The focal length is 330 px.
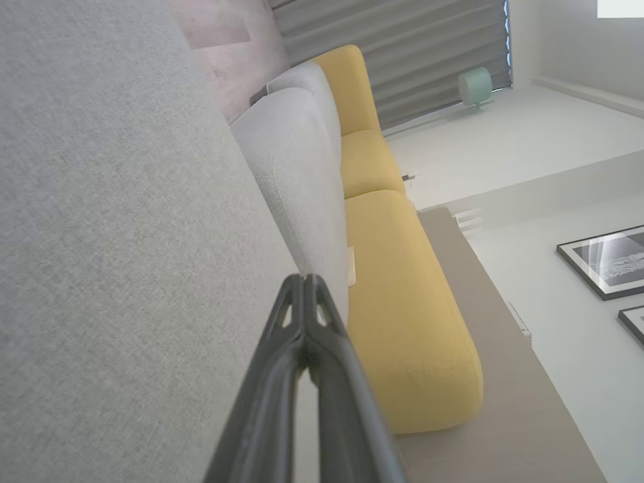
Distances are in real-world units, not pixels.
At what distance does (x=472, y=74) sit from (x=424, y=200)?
161.4 centimetres

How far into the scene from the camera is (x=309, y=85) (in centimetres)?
166.9

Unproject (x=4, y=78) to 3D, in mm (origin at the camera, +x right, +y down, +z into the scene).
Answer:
(-141, -73, 133)

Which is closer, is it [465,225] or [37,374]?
[37,374]

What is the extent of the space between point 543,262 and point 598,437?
37.08 inches

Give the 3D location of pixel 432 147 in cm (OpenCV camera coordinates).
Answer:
(92.9, -79.1, 286.0)

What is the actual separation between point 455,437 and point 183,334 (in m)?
1.020

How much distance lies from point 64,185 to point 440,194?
221.8 centimetres

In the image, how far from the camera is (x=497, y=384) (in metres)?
1.032

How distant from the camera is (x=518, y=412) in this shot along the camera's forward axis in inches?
37.11

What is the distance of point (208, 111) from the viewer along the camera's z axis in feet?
1.113

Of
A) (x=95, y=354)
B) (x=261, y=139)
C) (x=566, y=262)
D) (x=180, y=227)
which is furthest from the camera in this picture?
(x=566, y=262)

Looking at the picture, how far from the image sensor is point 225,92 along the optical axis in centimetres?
141.6

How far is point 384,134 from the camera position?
11.905 feet

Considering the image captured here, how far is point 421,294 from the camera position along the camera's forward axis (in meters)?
1.049

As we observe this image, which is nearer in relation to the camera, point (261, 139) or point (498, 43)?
point (261, 139)

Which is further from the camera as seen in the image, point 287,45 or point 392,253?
point 287,45

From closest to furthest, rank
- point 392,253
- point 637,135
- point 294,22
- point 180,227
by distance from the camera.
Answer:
point 180,227, point 392,253, point 637,135, point 294,22

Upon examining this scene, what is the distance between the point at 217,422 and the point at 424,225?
74.15 inches

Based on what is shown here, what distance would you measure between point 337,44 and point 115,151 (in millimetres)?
3704

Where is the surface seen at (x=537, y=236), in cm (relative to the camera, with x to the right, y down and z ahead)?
(125.1, -2.8, 196.4)

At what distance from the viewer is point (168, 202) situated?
221mm

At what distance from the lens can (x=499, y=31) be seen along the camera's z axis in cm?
328.3
